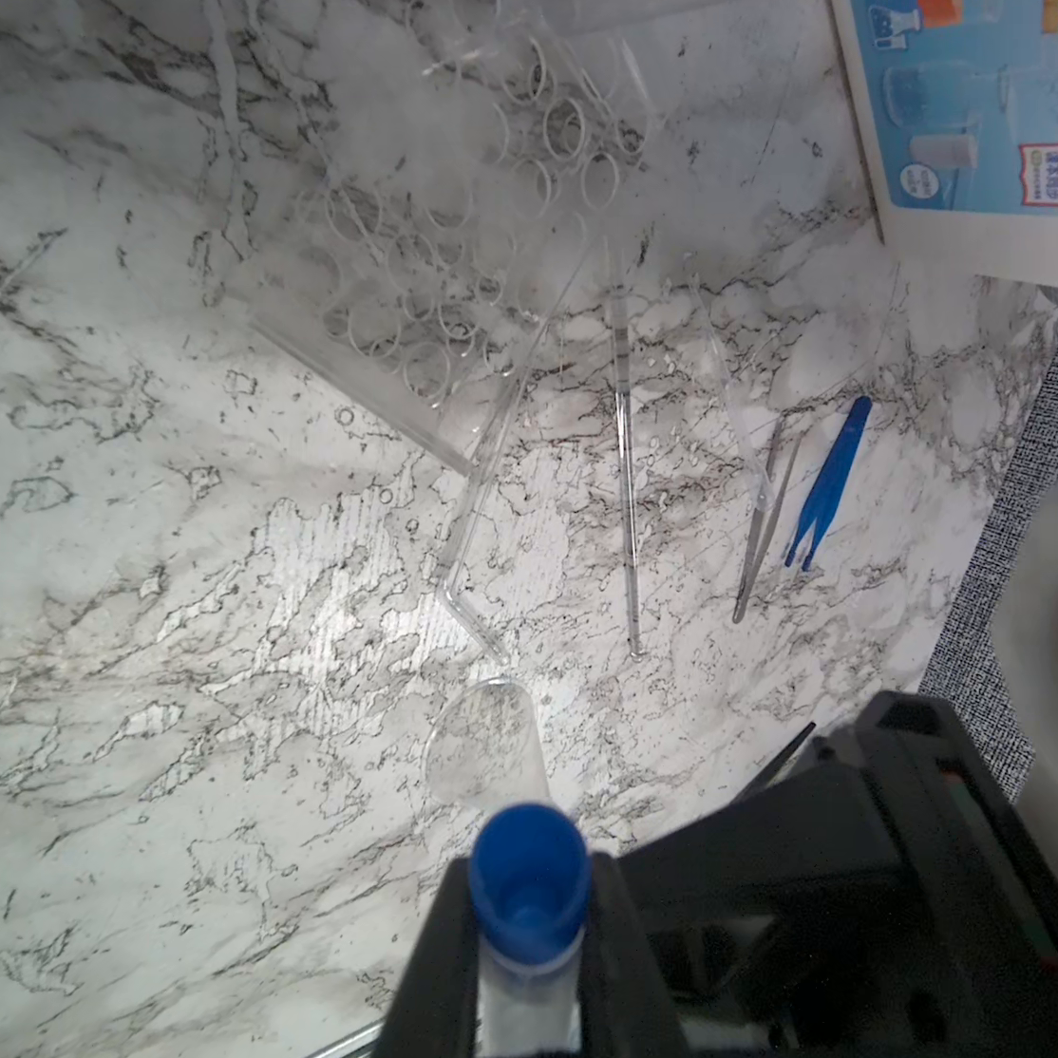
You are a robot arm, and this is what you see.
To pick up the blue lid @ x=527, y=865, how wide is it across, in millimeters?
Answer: Around 16 mm across.
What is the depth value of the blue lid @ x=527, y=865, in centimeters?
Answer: Roughly 8.3 cm.
